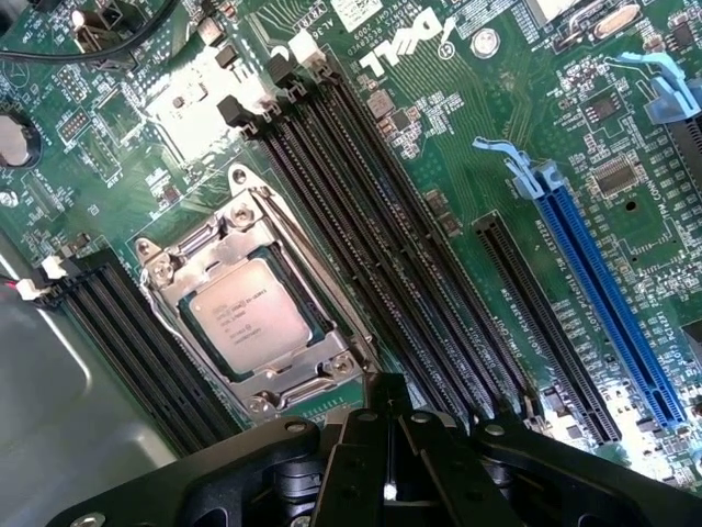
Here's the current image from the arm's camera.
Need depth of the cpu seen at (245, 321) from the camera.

approx. 17 cm

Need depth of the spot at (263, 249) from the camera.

approx. 16 cm

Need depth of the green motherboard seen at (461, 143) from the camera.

approx. 14 cm

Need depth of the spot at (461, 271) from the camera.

approx. 15 cm

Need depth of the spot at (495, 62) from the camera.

approx. 13 cm

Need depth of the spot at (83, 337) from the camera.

approx. 21 cm

